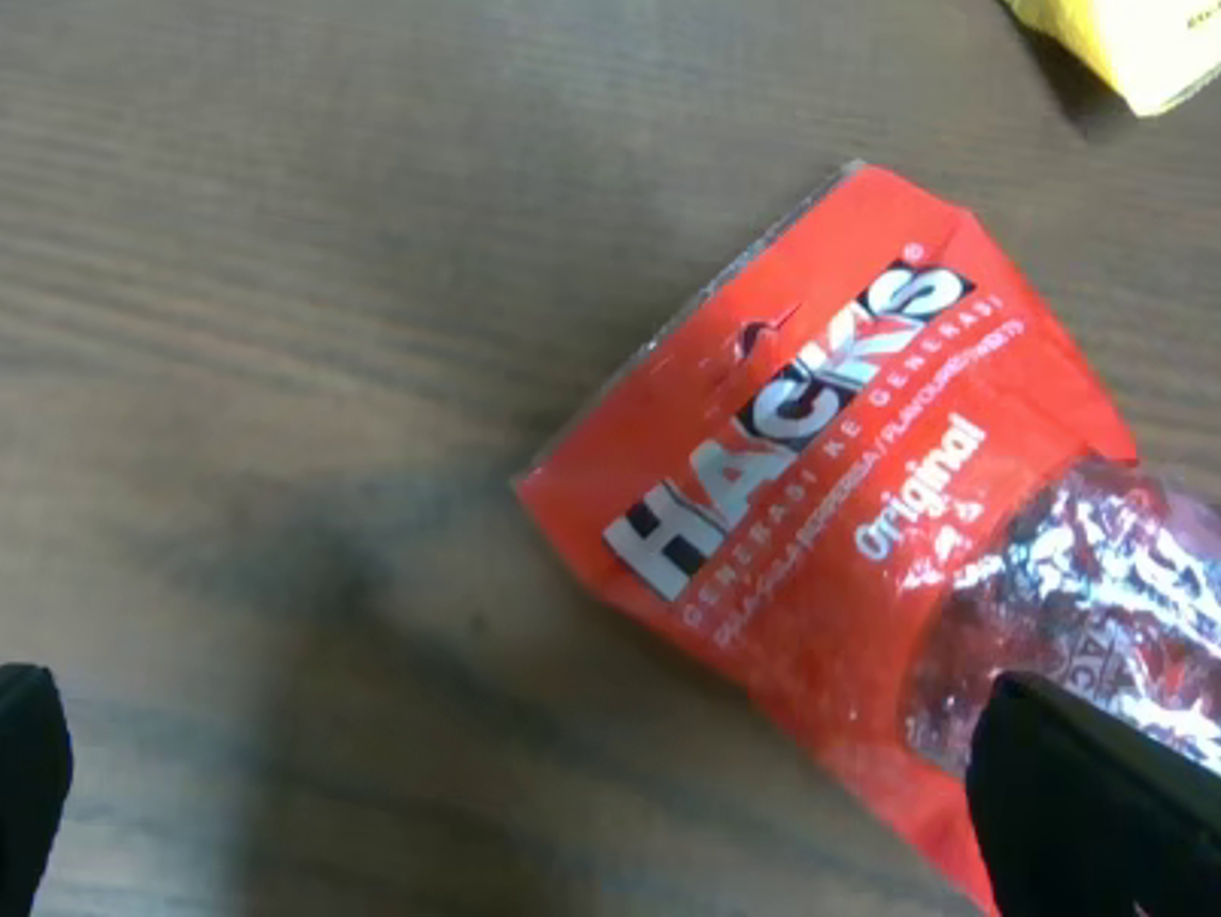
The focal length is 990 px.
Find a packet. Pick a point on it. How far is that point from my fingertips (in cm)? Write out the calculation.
Where the fingertips would meet: pixel (502, 720), depth ≈ 9.5 cm
Packet: pixel (845, 490), depth ≈ 17.7 cm
Ahead = object depth − fingertip depth = 17.7 − 9.5 = 8.2 cm
Right of the fingertips ≈ 6.1 cm
Down from the fingertips ≈ -1.2 cm
Distance = √(ahead² + right² + down²) = √(8.2² + 6.1² + (-1.2)²) = 10.3 cm
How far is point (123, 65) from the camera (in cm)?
25.1
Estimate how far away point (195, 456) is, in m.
0.209
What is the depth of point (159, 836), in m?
0.178
